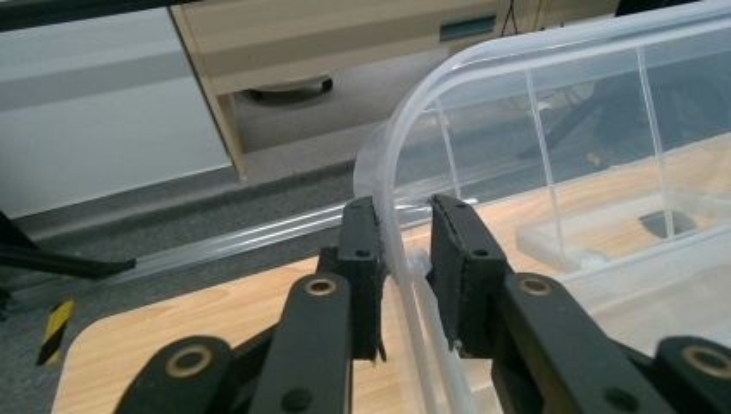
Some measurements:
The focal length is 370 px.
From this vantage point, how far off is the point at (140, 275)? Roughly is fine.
43 in

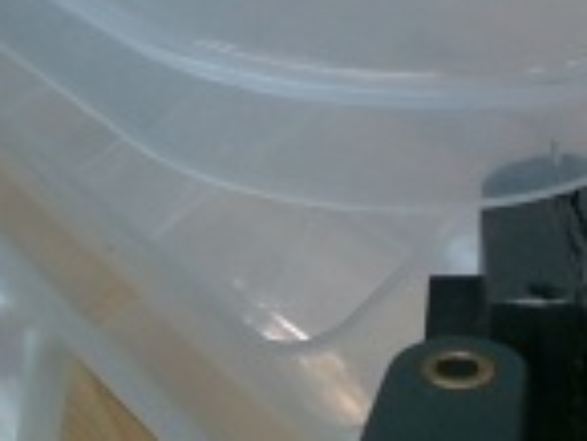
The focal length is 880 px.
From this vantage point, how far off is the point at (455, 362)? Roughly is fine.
3 in

